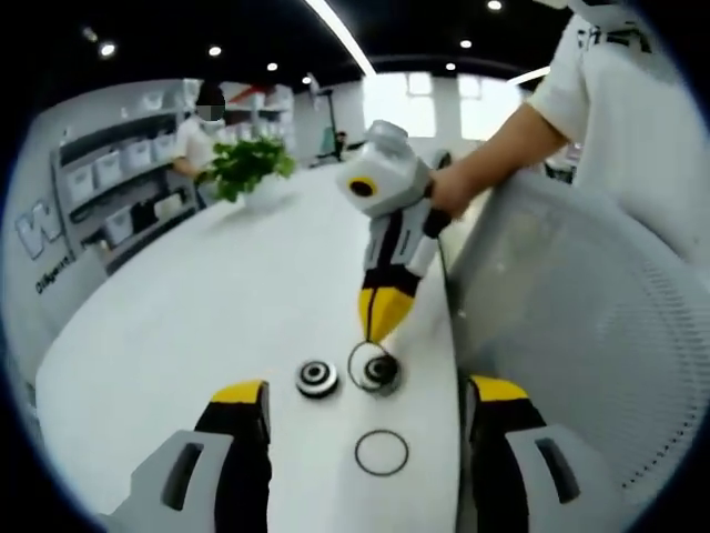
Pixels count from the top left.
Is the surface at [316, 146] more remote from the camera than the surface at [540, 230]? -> yes
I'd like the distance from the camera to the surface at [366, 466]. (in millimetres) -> 144 mm
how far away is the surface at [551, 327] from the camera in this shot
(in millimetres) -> 151 mm
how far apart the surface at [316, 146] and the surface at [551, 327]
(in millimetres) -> 5203 mm
